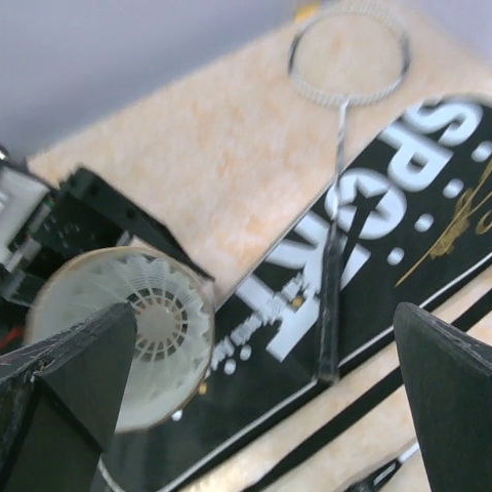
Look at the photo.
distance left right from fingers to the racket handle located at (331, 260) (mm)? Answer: right 77 millimeters
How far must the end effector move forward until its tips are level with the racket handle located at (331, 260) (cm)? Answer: around 26.3 centimeters
